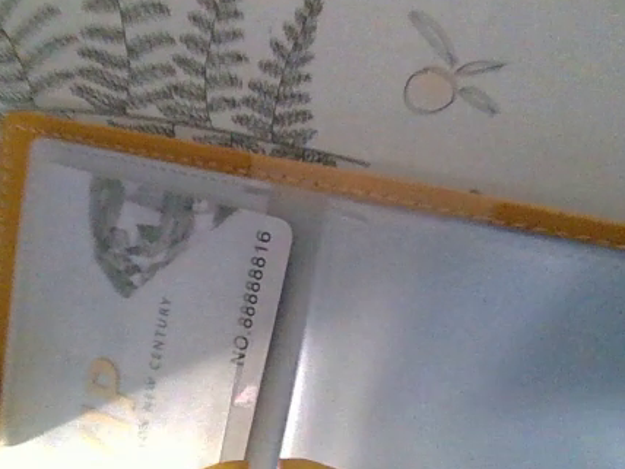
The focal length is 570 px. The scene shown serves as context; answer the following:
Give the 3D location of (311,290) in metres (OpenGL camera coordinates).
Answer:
(0.000, -0.010, -0.105)

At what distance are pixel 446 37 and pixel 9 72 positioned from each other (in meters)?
0.096

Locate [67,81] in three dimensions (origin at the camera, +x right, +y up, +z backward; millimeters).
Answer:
(-54, 34, -123)

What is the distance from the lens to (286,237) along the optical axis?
103 millimetres

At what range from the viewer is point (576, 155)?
0.097m

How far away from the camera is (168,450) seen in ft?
0.353

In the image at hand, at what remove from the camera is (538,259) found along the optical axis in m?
0.095

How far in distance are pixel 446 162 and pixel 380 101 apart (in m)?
0.016

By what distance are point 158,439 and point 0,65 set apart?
9.3 cm

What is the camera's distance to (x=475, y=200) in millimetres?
100

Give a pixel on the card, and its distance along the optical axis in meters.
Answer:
[129,323], 0.108 meters

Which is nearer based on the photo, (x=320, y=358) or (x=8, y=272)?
(x=320, y=358)

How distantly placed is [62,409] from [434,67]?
9.9 cm

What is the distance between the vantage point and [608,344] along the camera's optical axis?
0.092m

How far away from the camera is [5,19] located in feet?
0.419

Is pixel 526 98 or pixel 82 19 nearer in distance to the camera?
pixel 526 98

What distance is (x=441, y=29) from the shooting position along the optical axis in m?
0.102
